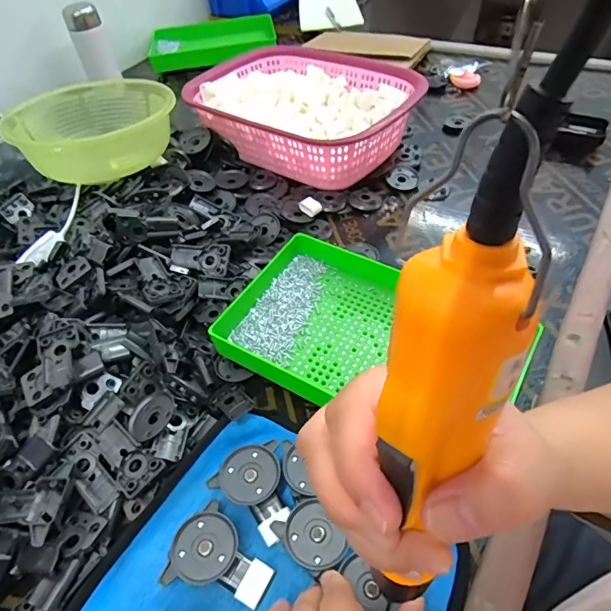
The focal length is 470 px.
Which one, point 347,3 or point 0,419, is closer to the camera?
point 0,419

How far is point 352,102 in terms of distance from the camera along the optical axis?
661 millimetres

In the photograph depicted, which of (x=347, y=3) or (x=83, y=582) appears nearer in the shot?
(x=83, y=582)

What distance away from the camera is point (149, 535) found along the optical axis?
0.337m

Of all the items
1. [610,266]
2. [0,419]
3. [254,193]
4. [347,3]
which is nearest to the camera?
[0,419]

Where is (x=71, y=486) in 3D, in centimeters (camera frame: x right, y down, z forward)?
(-17.0, 13.2, 33.9)

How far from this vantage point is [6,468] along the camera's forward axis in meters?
0.341

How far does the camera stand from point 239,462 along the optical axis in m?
0.344

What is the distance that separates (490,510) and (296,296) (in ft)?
1.073

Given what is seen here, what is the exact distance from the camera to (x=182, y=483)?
35.8cm

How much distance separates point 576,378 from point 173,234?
0.398 metres

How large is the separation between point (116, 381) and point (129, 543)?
124 millimetres

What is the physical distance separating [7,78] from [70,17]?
546 millimetres

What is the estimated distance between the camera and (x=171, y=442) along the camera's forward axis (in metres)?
0.361

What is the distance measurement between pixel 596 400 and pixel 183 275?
0.354m

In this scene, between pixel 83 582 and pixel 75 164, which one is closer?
pixel 83 582

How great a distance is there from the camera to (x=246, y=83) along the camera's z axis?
0.660 m

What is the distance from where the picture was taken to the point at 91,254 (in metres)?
0.439

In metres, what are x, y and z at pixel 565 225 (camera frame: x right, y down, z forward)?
(0.289, -0.089, 0.519)

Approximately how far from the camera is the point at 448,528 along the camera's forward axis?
0.456ft

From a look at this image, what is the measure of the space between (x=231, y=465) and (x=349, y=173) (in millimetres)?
375

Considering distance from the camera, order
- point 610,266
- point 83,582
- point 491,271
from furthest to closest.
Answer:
point 610,266, point 83,582, point 491,271

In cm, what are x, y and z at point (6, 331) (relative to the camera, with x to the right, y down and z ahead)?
(-25.9, 2.3, 40.5)
